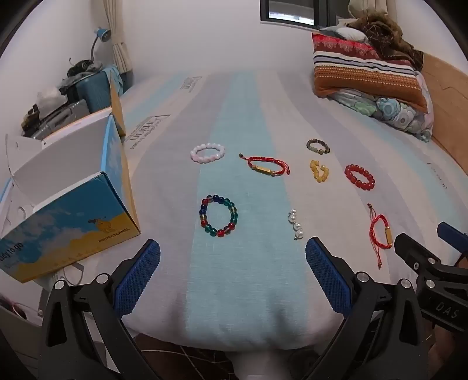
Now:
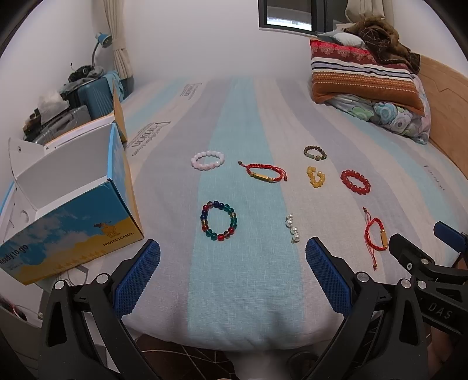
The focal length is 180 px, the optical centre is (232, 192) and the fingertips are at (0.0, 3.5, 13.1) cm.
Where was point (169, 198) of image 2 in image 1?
[167, 192]
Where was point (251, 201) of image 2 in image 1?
[253, 195]
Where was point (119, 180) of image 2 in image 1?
[114, 174]
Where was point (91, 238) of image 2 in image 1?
[87, 234]
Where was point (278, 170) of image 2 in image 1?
[280, 163]
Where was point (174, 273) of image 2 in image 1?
[173, 272]
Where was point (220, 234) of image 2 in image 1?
[220, 230]
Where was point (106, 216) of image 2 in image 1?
[101, 211]
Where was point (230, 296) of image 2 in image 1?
[232, 295]
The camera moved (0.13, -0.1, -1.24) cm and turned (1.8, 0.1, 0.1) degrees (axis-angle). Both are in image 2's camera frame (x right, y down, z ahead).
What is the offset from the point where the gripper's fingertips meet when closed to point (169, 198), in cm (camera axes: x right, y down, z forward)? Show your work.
In image 1: (167, 192)
Lens distortion: small
With the camera's turn undone = (167, 192) rotated by (-1.8, -0.1, -0.1) degrees = (167, 198)
Disparity in x = 167 - 169 = -2 px, too small to triangulate
Depth by eye ≈ 30.5 cm
Right of the camera ≈ -11.2 cm
Down from the camera ≈ 1.0 cm
From the fingertips = (right, down, depth) - fingertips = (-11.2, 1.0, 30.5) - (0.0, 3.5, 13.1) = (-11.2, -2.5, 17.4) cm
If I closed now, would that point be between the fingertips? no
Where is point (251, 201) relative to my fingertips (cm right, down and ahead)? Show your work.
In image 1: (253, 195)
Lens distortion: small
With the camera's turn undone = (253, 195) rotated by (-1.8, -0.1, -0.1) degrees = (253, 201)
Disparity in x = 253 - 251 = 2 px, too small to triangulate
Depth by eye ≈ 29.8 cm
Right of the camera = (x - centre x) × depth / focal length = (251 - 232) × 29.8 / 180 = 3.1 cm
Down from the camera = (y - centre y) × depth / focal length = (201 - 192) × 29.8 / 180 = 1.5 cm
From the fingertips = (right, down, depth) - fingertips = (3.1, 1.5, 29.8) - (0.0, 3.5, 13.1) = (3.1, -2.0, 16.7) cm
If I closed now, would that point be between the fingertips? no
